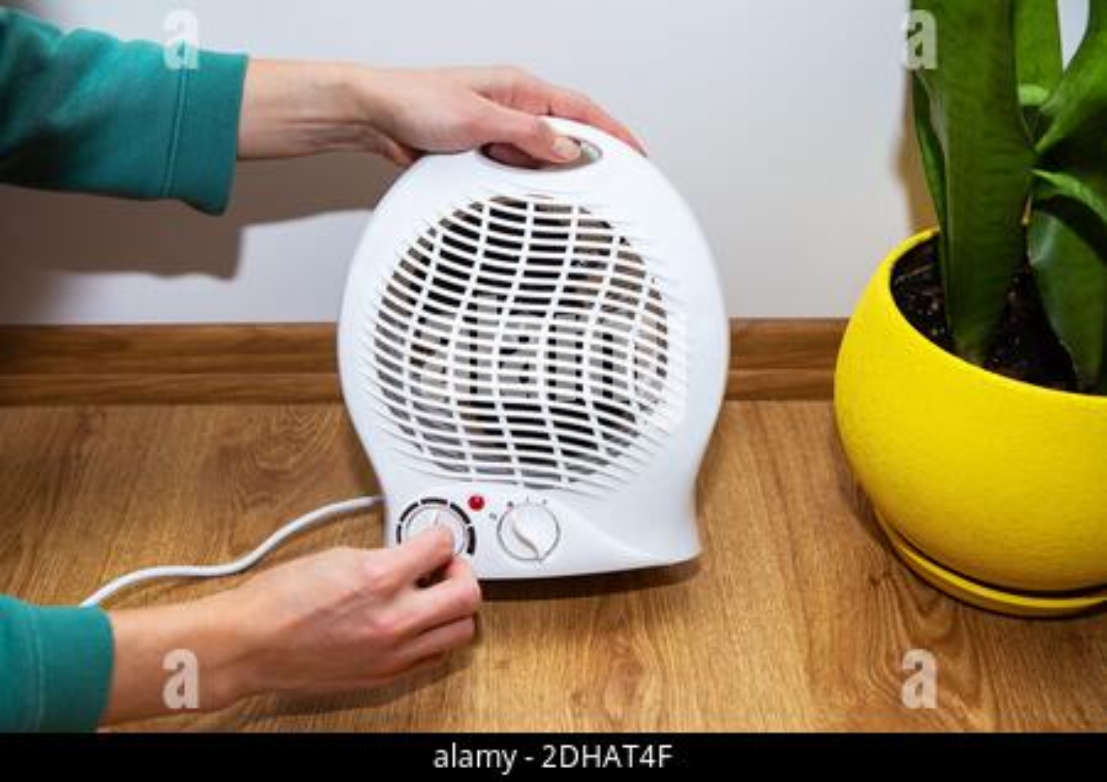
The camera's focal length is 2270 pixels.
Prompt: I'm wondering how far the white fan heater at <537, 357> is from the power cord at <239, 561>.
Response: As the crow flies, the power cord at <239, 561> to the white fan heater at <537, 357> is 0.26 m.

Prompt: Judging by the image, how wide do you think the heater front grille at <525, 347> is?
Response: Edge to edge, the heater front grille at <525, 347> spans 0.17 m.

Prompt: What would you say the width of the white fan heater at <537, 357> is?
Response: The width of the white fan heater at <537, 357> is 0.20 m.

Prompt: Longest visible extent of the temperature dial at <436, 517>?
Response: The overall length of the temperature dial at <436, 517> works out to 0.04 m.

